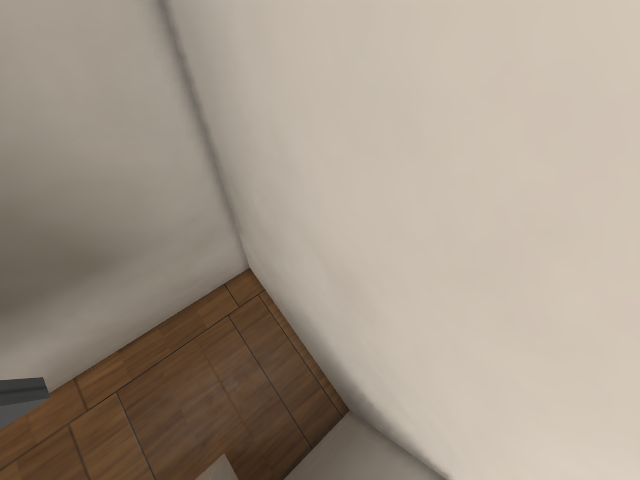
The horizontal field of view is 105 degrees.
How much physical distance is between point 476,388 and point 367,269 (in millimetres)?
156

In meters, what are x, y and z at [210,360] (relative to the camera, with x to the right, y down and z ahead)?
(-0.526, 0.579, 1.196)

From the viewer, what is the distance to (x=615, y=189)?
9.7 cm

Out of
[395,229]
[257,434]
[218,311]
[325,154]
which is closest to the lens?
[395,229]

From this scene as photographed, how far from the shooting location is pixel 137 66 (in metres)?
0.405

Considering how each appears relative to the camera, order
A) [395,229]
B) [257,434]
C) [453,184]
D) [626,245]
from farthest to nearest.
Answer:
[257,434]
[395,229]
[453,184]
[626,245]

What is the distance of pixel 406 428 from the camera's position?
1.756 feet

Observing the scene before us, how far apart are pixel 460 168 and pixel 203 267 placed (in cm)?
110.8

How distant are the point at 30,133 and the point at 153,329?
1091mm

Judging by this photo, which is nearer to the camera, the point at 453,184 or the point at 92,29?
the point at 453,184

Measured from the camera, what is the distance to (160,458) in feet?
3.353

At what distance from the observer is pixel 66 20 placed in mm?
323

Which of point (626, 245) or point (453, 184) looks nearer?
point (626, 245)

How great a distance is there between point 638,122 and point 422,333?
0.771 ft

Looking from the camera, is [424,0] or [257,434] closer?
[424,0]

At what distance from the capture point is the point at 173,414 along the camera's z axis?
1089 millimetres

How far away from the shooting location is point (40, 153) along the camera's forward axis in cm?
41.2

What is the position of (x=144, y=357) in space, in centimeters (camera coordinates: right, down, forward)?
(-82.0, 54.9, 116.3)

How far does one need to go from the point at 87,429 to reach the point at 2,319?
735 mm

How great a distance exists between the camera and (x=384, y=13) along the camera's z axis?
13.0cm

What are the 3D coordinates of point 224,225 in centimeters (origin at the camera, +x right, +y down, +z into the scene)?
(-35.5, -5.4, 92.5)

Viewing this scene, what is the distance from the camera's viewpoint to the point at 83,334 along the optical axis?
88.8 centimetres

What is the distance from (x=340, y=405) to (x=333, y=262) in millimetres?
1124
